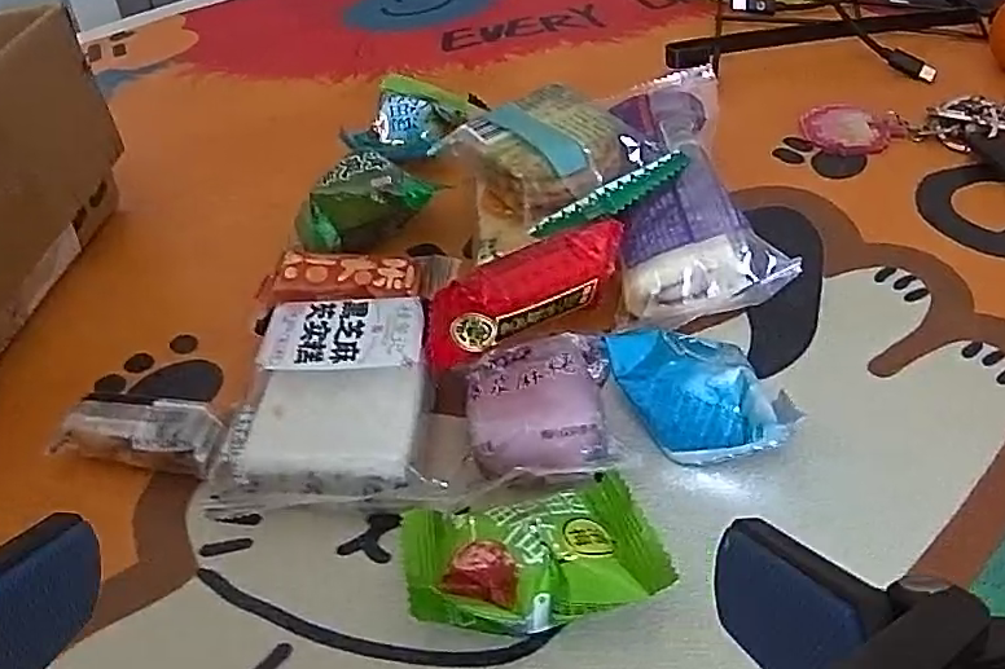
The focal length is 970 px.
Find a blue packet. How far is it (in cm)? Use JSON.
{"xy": [693, 396], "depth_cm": 24.5}
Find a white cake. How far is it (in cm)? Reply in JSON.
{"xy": [330, 403], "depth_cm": 27.3}
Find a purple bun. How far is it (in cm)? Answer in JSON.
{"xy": [531, 409], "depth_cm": 25.6}
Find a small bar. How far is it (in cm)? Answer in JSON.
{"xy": [143, 435], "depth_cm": 28.2}
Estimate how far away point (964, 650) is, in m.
0.07
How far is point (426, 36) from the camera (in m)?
0.53
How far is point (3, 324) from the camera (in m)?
0.35
